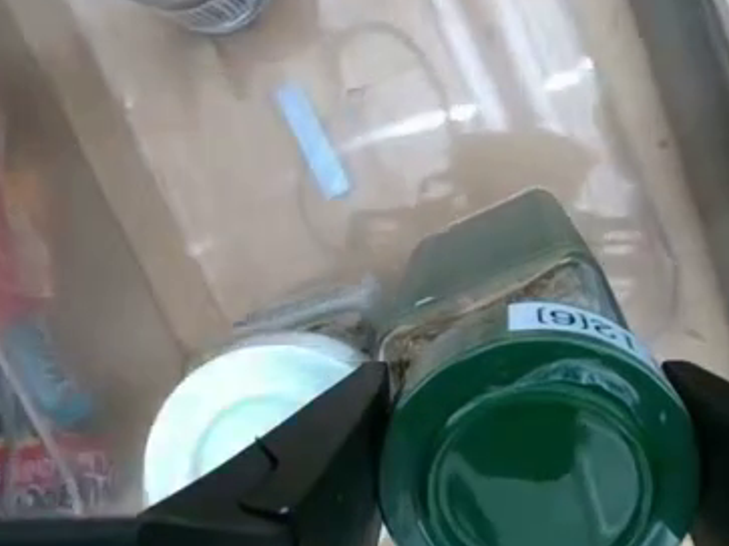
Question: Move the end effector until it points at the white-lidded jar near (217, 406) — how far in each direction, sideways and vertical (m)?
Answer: 0.054 meters to the left, 0.007 meters down.

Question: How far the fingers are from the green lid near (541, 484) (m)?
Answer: About 0.027 meters.

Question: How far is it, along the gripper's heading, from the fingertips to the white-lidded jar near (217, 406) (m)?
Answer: About 0.005 meters.

